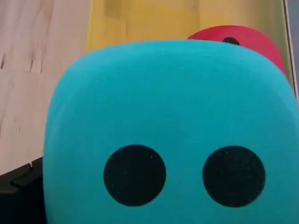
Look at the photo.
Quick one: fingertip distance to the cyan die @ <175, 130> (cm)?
About 5.6 cm from the cyan die @ <175, 130>.
